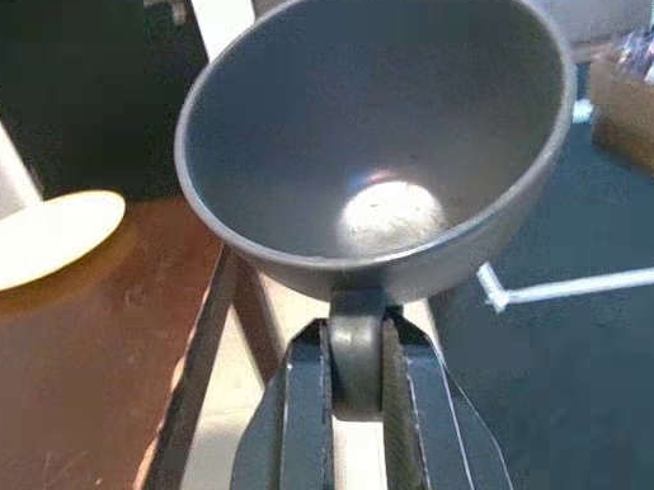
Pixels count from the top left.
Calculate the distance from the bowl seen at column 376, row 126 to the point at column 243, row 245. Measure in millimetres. Around 90 millimetres.
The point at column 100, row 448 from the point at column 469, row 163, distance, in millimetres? Around 283 millimetres.
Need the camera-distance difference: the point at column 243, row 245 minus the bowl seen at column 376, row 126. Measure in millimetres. Around -74 millimetres.
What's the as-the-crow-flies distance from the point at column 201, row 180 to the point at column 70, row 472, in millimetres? Around 257 millimetres.
